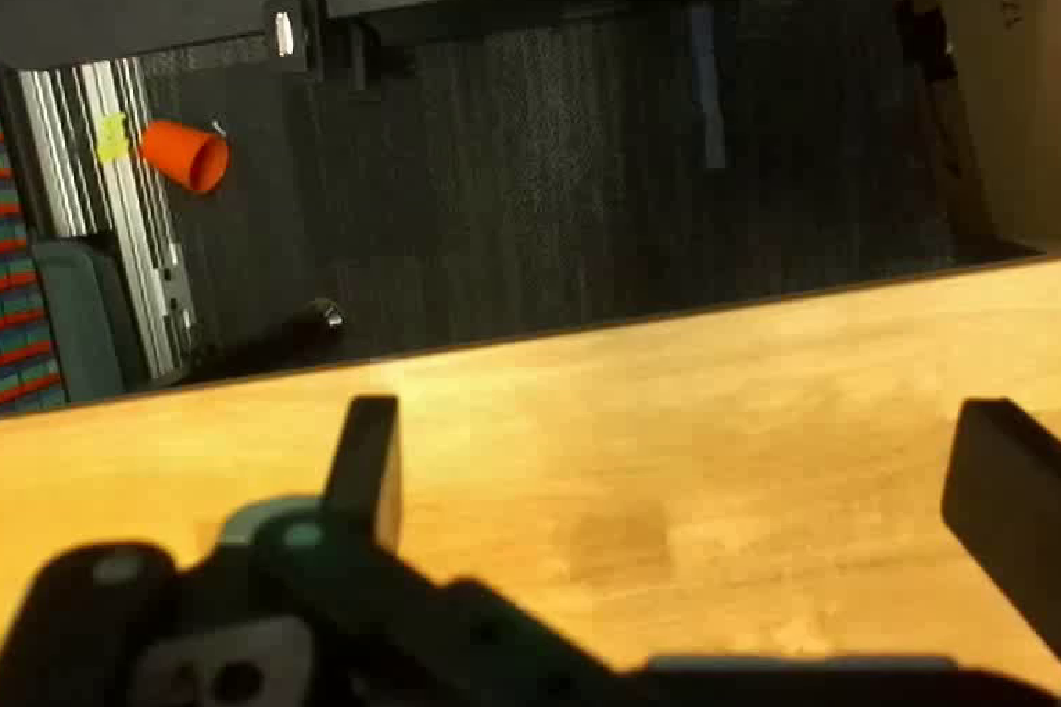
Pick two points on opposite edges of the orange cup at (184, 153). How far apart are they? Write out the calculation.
Real size ≈ 11.1 cm
Opposite edges: (143, 132), (223, 173)
Size in the image = √((223 - 143)² + (173 - 132)²) = 90 px
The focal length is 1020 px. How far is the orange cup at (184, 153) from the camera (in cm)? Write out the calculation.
Distance from the camera = focal length · real size / size in the image = 1020 · 11.1 / 90 = 125.8 cm
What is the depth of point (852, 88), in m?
1.221
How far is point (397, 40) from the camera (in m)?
1.290
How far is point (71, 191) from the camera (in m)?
1.294
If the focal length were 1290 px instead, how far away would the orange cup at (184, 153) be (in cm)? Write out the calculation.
Distance from the camera = focal length · real size / size in the image = 1290 · 11.1 / 90 = 159.1 cm
